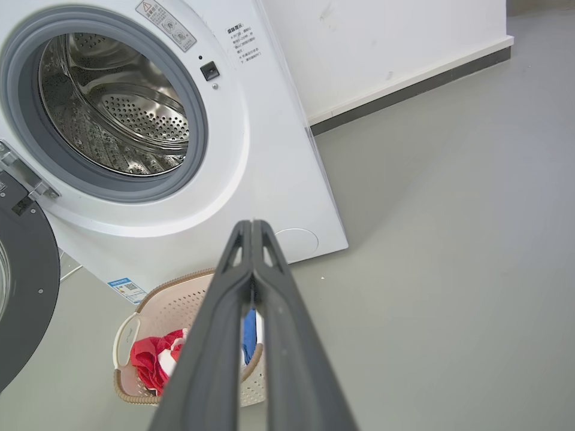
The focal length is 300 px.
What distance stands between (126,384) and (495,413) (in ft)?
1.91

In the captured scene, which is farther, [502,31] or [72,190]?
[502,31]

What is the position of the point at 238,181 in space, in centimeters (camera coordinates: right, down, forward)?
(-9.2, -6.2, 53.6)

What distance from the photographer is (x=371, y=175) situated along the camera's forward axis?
0.87m

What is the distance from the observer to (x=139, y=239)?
0.61m

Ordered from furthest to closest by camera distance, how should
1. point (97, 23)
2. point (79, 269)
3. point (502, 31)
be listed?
point (79, 269) → point (502, 31) → point (97, 23)

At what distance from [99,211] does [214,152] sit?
11.61 inches

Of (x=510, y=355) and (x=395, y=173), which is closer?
(x=510, y=355)

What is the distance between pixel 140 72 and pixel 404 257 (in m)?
0.80

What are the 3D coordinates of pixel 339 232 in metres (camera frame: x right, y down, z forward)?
(0.107, 0.036, 0.650)

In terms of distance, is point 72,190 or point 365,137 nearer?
point 72,190

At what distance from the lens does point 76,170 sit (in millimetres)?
537

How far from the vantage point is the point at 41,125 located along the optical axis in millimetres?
481

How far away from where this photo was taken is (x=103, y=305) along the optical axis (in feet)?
2.94

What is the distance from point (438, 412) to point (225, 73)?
58.8 cm

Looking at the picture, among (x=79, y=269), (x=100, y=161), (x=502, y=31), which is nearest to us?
(x=100, y=161)

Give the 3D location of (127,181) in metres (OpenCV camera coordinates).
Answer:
(-0.339, -0.072, 0.588)

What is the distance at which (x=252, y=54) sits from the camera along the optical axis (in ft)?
1.30

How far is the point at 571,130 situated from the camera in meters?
0.74

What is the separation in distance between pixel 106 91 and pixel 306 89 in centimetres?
62.4

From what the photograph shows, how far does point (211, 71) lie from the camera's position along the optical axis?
16.63 inches

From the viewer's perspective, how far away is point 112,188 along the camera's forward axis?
56.4 cm

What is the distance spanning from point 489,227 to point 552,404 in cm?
32.2
